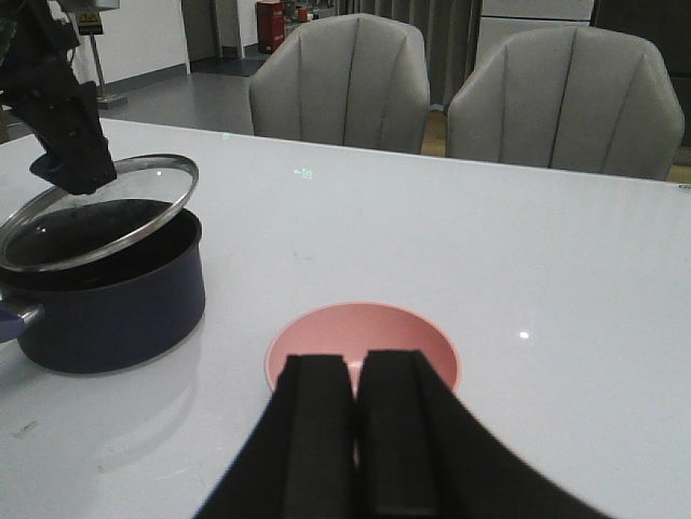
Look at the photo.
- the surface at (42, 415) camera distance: 40.0 cm
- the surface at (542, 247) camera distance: 62.9 cm
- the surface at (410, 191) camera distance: 77.5 cm
